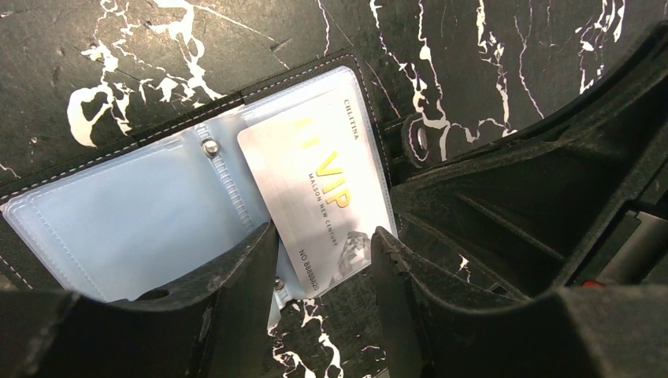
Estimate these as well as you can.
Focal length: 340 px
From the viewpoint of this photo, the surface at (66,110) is 11.5 centimetres away.
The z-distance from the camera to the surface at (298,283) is 16.1 centimetres.
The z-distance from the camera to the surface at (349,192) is 15.6 centimetres.
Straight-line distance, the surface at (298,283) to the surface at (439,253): 10.1 centimetres.
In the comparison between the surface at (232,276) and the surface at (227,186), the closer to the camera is the surface at (232,276).
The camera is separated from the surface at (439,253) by 21.6 centimetres.
